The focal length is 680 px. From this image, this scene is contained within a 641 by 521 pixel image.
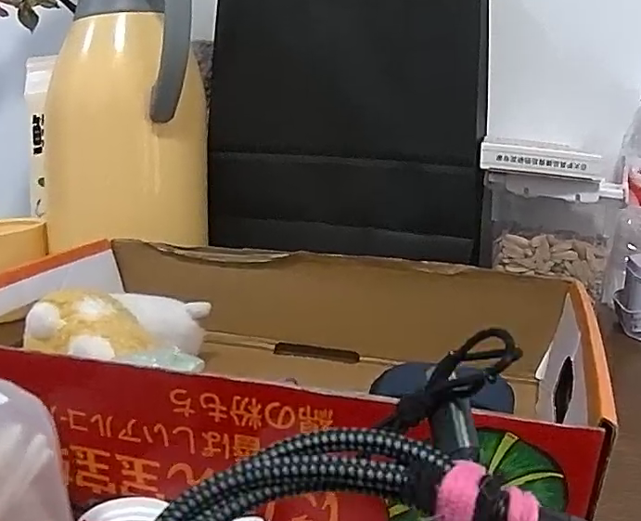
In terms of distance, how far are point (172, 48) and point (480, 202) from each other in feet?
0.931

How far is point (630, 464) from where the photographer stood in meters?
0.317

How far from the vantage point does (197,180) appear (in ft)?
1.851

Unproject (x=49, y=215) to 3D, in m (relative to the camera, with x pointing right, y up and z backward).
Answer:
(-0.226, 0.045, -0.552)

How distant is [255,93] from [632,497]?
19.09 inches

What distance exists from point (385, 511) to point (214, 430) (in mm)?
64

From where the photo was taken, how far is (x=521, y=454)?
0.198 m

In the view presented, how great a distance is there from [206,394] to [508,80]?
21.37 inches

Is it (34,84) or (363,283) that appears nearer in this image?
(363,283)

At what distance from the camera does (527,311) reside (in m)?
0.411

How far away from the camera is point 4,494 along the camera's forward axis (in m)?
0.178

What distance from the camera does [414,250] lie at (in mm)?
600

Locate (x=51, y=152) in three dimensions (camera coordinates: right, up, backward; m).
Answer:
(-0.220, 0.097, -0.541)

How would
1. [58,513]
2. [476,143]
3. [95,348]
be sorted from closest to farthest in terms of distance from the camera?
1. [58,513]
2. [95,348]
3. [476,143]

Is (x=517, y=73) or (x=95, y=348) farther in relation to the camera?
(x=517, y=73)

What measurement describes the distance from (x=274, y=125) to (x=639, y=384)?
1.272ft

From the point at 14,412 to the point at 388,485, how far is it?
0.118 metres

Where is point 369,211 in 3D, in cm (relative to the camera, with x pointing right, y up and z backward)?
(4.3, 4.4, -61.1)

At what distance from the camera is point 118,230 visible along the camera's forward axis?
52.7cm

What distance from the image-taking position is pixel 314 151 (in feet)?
2.046

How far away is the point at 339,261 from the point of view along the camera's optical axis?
442 mm

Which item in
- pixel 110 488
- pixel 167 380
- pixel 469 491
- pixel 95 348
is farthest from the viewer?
pixel 95 348

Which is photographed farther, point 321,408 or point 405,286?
point 405,286
